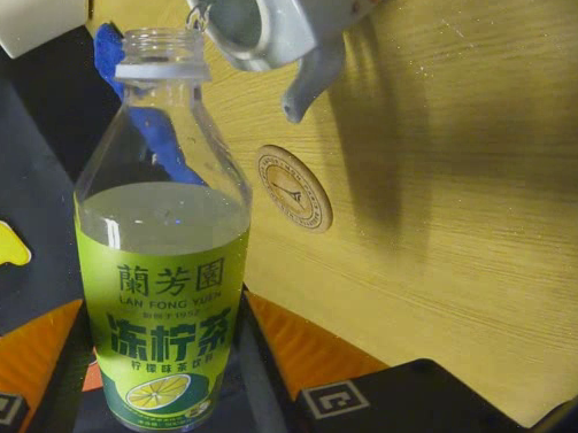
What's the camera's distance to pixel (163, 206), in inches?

Roughly 3.9 in.

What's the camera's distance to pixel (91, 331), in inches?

Roughly 4.7 in.

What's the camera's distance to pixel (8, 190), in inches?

Roughly 17.9 in.

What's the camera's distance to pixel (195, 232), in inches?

Roughly 4.0 in.

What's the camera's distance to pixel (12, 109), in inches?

Roughly 16.4 in.

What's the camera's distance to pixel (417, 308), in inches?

Roughly 13.1 in.

